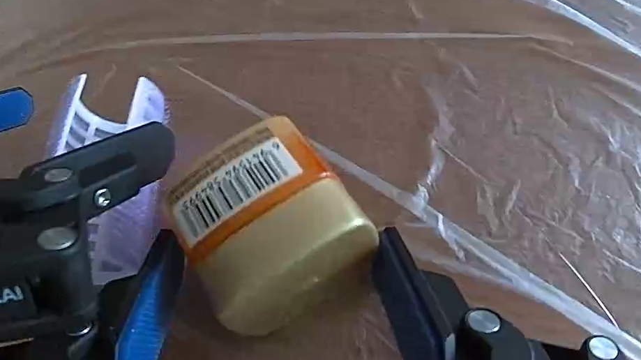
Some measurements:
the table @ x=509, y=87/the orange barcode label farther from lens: the table
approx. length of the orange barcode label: 4.1 centimeters
